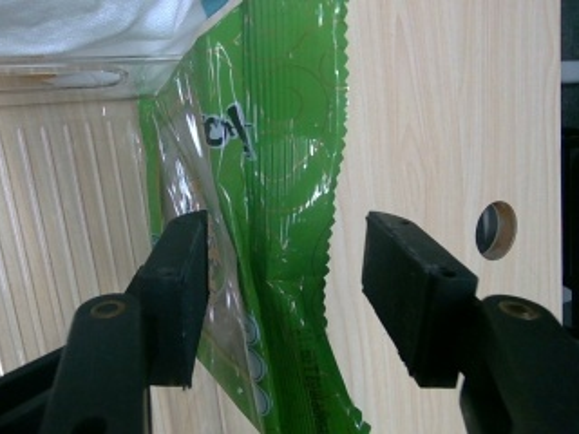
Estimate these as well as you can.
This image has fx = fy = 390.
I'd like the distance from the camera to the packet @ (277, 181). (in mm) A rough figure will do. 86
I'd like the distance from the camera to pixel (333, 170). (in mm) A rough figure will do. 87
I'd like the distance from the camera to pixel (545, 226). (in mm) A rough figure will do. 364
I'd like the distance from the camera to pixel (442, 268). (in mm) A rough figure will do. 78
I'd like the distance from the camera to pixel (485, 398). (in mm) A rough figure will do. 68
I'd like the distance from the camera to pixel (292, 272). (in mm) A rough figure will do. 89
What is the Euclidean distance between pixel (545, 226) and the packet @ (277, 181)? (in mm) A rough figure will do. 359
